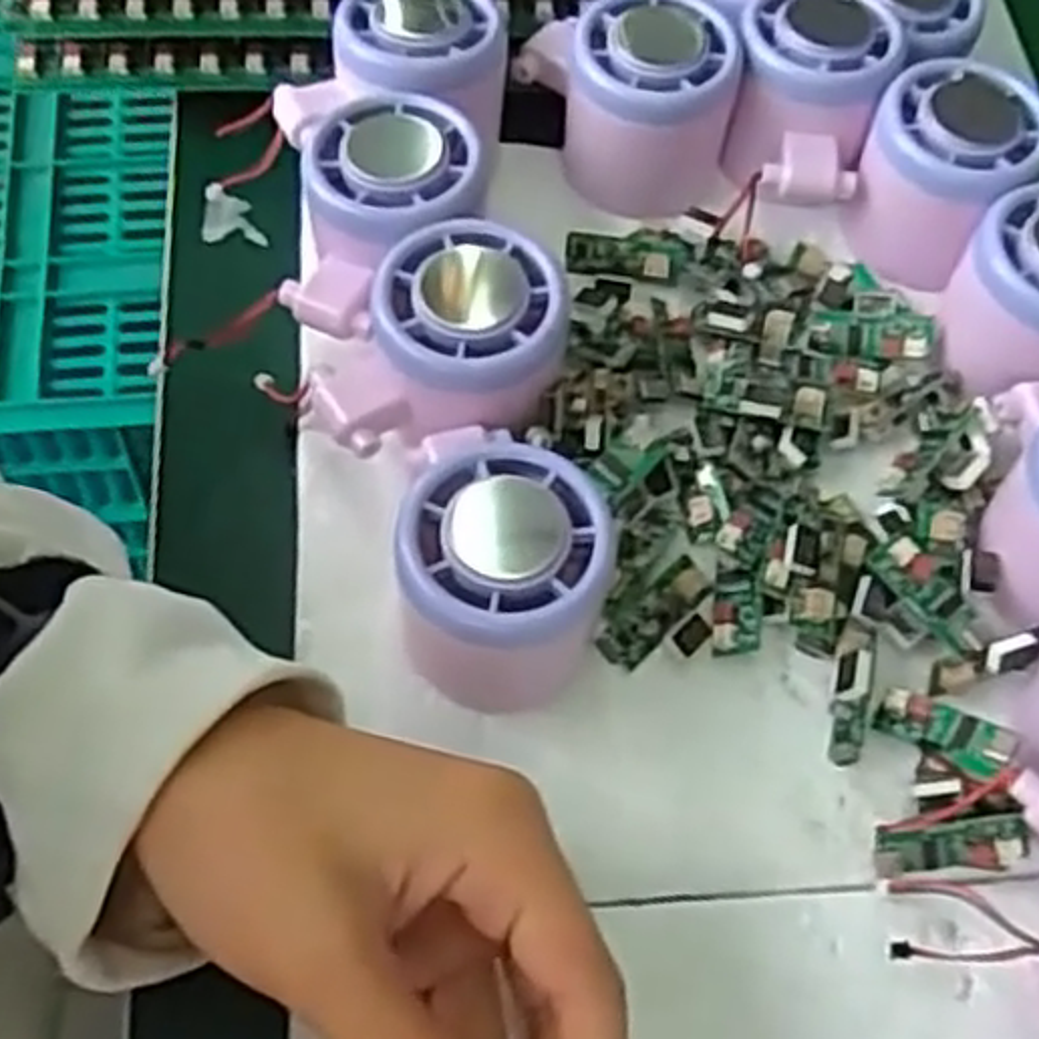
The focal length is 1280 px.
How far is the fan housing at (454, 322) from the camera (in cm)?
37.8
